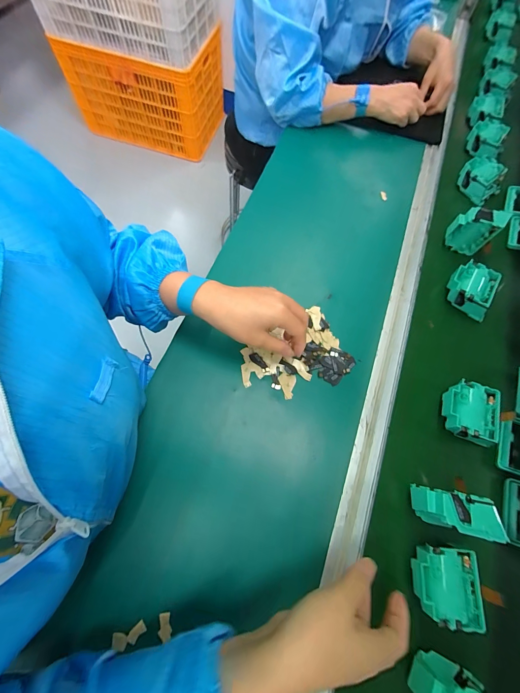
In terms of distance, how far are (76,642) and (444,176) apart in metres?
1.005

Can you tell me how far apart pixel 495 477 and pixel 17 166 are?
2.041ft

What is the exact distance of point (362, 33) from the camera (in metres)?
0.629

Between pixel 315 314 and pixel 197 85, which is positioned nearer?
pixel 315 314

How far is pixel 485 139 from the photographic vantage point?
619 mm

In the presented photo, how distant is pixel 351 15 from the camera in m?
0.595

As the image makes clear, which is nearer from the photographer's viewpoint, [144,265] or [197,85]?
[144,265]

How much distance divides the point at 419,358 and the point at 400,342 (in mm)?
42

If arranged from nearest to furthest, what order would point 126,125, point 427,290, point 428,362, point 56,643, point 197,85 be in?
1. point 56,643
2. point 428,362
3. point 427,290
4. point 197,85
5. point 126,125

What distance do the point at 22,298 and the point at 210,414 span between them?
661mm

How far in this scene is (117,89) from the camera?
1.326 metres

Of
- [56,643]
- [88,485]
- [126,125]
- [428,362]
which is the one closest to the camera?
[88,485]

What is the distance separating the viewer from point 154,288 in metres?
0.348

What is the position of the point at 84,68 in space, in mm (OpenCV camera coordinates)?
(-784, -1242, 1291)

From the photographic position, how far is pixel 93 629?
1.067 feet

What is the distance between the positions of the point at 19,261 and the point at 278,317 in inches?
9.19

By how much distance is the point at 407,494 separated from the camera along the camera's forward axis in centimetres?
40.0

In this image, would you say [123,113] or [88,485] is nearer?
[88,485]

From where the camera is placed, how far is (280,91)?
1.908 feet

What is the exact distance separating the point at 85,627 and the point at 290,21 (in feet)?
3.133

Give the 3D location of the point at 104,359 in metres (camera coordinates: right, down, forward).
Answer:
(-0.138, 0.011, 0.256)

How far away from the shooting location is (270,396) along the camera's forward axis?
860 mm

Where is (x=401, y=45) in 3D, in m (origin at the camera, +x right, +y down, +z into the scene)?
(0.345, -0.735, 0.706)
